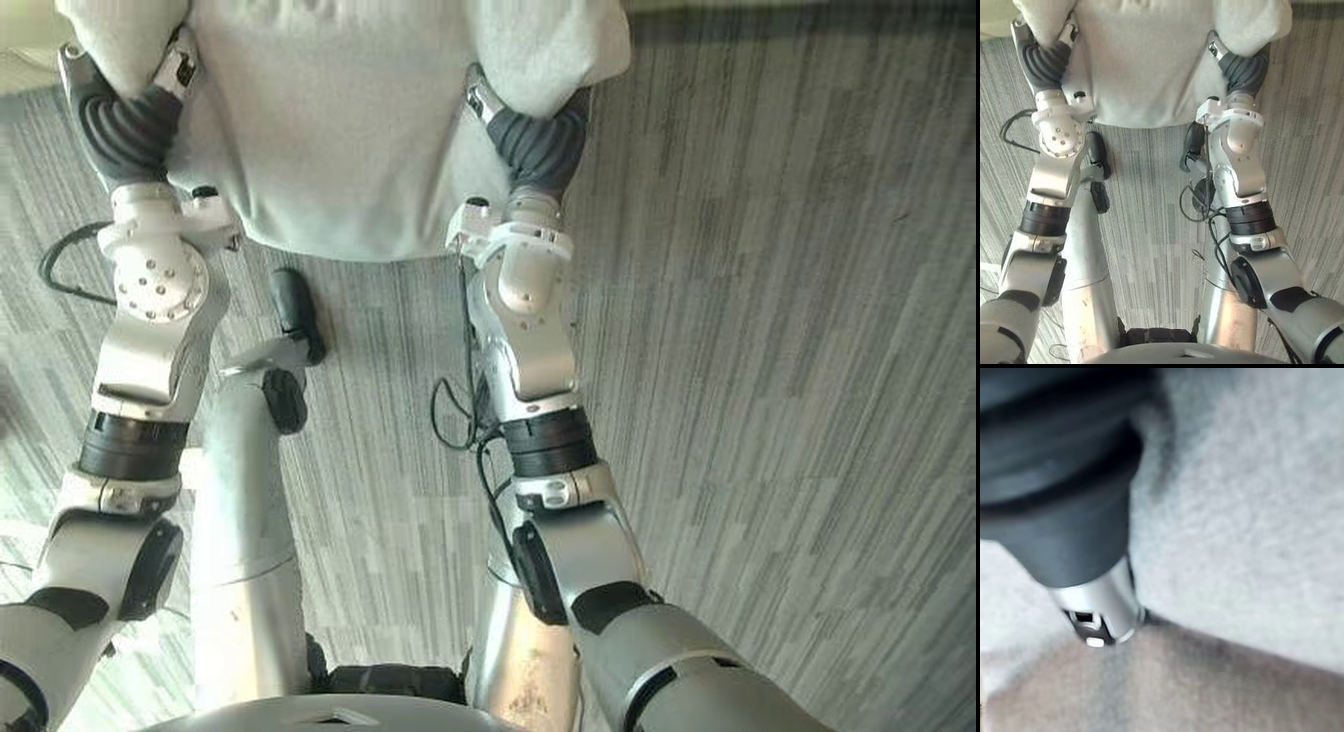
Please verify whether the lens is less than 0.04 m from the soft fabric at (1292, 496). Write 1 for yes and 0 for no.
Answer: 0
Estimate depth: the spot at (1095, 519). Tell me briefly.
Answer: 0.068 m or so.
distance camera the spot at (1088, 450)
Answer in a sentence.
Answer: The camera is 0.061 m from the spot at (1088, 450).
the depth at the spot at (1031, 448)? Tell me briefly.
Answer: 0.054 m.
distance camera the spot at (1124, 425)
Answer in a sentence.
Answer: I'd say 0.067 m.
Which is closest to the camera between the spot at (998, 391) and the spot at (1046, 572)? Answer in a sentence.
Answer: It's the spot at (998, 391).
